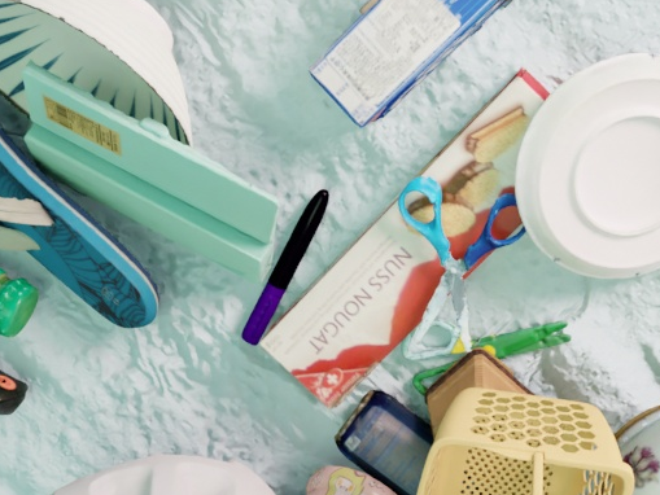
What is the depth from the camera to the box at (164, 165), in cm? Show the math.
Edges: (26, 103), (273, 244)
True span across the line of sight ≈ 19.3 cm
Apparent span = √((273 - 26)² + (244 - 103)²) = 284 px
Focal length ≈ 1190 px
Distance = focal length × true span / apparent span = 1190 × 19.3 / 284 = 80.9 cm
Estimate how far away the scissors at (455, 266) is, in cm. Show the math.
Edges: (427, 175), (427, 359)
True span across the line of sight ≈ 12.3 cm
Apparent span = 359 - 175 = 184 px
Distance = focal length × true span / apparent span = 1190 × 12.3 / 184 = 79.5 cm
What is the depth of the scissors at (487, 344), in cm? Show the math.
Edges: (412, 381), (567, 323)
True span across the line of sight ≈ 12.0 cm
Apparent span = √((567 - 412)² + (381 - 323)²) = 165 px
Distance = focal length × true span / apparent span = 1190 × 12.0 / 165 = 86.5 cm
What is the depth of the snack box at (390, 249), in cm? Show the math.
Edges: (548, 93), (282, 368)
True span across the line of sight ≈ 26.6 cm
Apparent span = √((548 - 282)² + (368 - 93)²) = 383 px
Distance = focal length × true span / apparent span = 1190 × 26.6 / 383 = 82.6 cm
